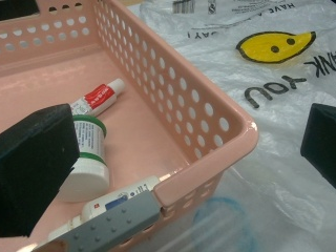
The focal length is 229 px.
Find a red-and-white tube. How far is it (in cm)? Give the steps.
Position in the image: (97, 97)
Endpoints: (93, 90), (105, 110)
Apparent span = sqrt((105 - 93)^2 + (110 - 90)^2) = 23 px
True span ≈ 2.3 cm
Distance = focal length * true span / apparent span = 229 * 2.3 / 23 = 22.9 cm
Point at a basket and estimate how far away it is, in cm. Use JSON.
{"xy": [229, 130], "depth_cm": 13.6}
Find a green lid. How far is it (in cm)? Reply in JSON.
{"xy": [93, 119], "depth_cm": 18.0}
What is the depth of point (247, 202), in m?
0.18
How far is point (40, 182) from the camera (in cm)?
6.3
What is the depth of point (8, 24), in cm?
25.3
